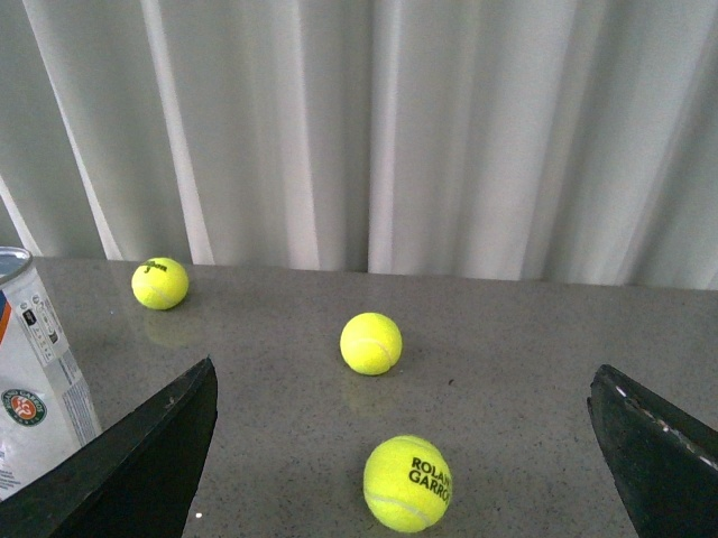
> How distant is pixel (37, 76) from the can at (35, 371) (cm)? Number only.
51.0
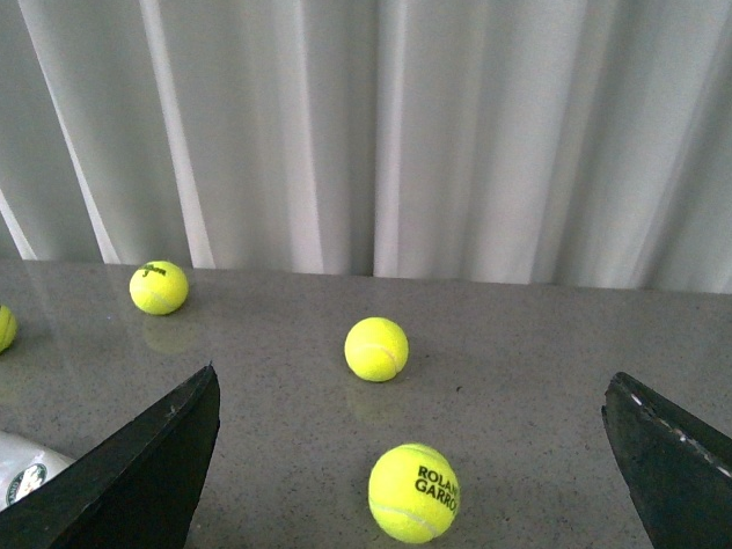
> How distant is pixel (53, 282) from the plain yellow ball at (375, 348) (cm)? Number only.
51.9
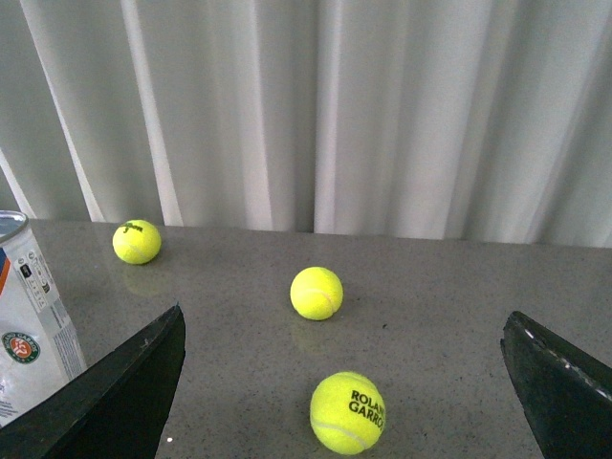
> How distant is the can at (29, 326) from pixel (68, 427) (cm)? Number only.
27.2
